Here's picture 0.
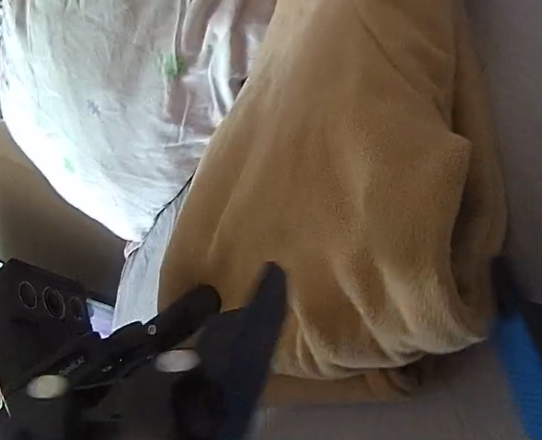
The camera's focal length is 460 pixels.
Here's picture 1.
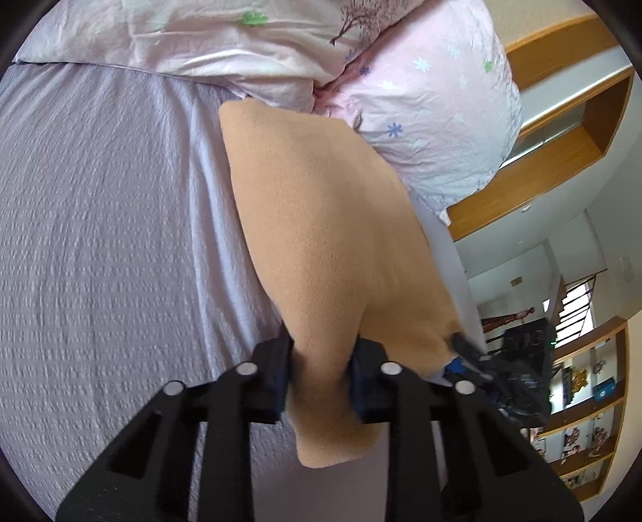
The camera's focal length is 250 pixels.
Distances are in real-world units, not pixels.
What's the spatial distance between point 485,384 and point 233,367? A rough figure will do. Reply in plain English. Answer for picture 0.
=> 78 mm
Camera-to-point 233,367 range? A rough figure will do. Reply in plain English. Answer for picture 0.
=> 87 mm from the camera.
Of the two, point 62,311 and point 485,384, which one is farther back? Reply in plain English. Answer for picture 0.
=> Point 62,311 is deeper.
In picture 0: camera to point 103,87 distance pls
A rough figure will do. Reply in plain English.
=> Somewhere near 428 mm.
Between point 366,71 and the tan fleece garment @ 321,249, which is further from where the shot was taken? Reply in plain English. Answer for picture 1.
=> Point 366,71, I'd say.
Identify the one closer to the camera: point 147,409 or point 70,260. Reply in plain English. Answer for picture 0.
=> Point 147,409 is closer.
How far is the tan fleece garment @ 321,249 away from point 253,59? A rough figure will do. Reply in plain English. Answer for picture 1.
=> ~178 mm
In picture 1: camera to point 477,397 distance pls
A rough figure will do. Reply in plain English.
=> The depth is 61 mm.
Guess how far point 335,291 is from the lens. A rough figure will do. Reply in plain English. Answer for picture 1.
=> That's 106 mm.
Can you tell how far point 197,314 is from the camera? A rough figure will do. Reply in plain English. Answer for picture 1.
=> 100 mm, roughly.
